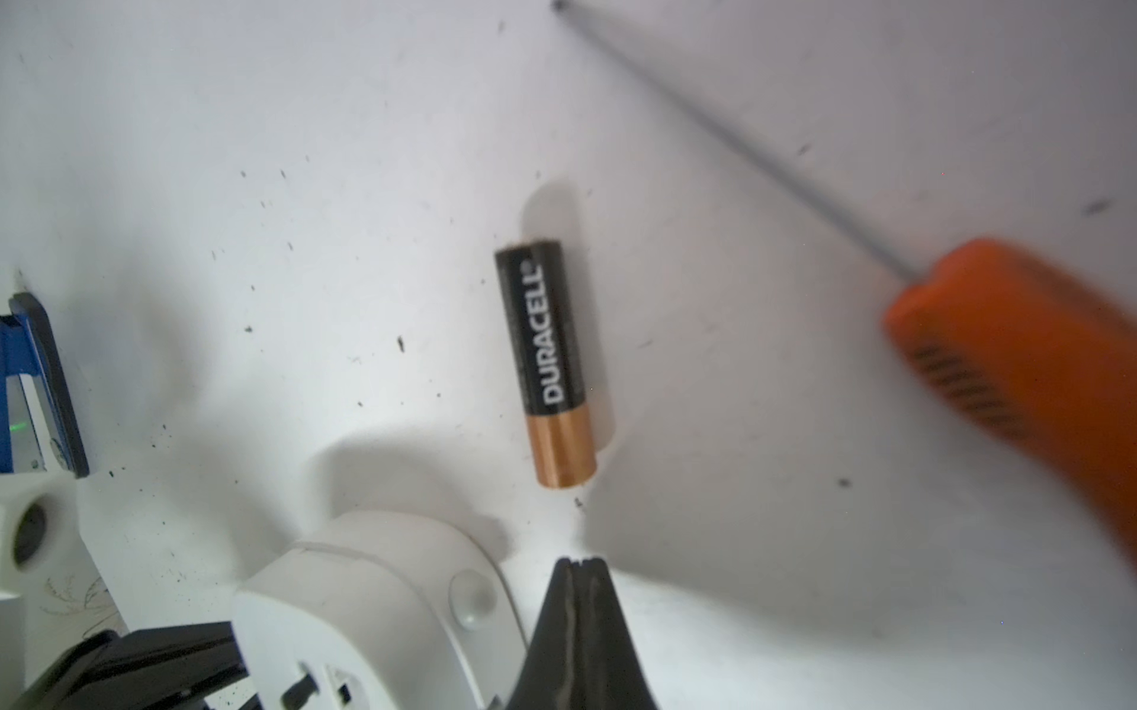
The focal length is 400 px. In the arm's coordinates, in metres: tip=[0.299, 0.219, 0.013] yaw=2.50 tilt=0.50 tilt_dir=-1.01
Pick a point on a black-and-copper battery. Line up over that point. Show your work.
Black-and-copper battery: pixel (530, 264)
Going straight down, the gripper lands at: (595, 544)
Gap right in the picture ≈ -0.008 m
Gap up in the picture ≈ 0.070 m
Picture right, in the arm's axes = (cos(yaw), sin(yaw)) = (cos(2.50), sin(2.50)) = (-0.801, 0.598)
Picture up, in the arm's axes = (-sin(yaw), cos(yaw)) = (-0.598, -0.801)
Move = gap right × picture right + gap up × picture up = -0.008 × (-0.801, 0.598) + 0.070 × (-0.598, -0.801) = (-0.035, -0.061) m
Goal = tip + move = (0.299, 0.219) + (-0.035, -0.061) = (0.264, 0.158) m
Length of the move = √((-0.035)² + (-0.061)²) = 0.070 m
Already lined up (within 0.02 m)? 0.070 ≥ 0.02, so no
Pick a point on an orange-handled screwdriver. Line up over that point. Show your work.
Orange-handled screwdriver: pixel (1020, 346)
Going straight down, the gripper lands at: (595, 544)
Gap right in the picture ≈ 0.063 m
Gap up in the picture ≈ 0.063 m
Picture right, in the arm's axes = (cos(yaw), sin(yaw)) = (cos(2.50), sin(2.50)) = (-0.801, 0.598)
Picture up, in the arm's axes = (-sin(yaw), cos(yaw)) = (-0.598, -0.801)
Move = gap right × picture right + gap up × picture up = 0.063 × (-0.801, 0.598) + 0.063 × (-0.598, -0.801) = (-0.088, -0.013) m
Goal = tip + move = (0.299, 0.219) + (-0.088, -0.013) = (0.211, 0.206) m
Length of the move = √((-0.088)² + (-0.013)²) = 0.089 m
Already lined up (within 0.02 m)? 0.089 ≥ 0.02, so no
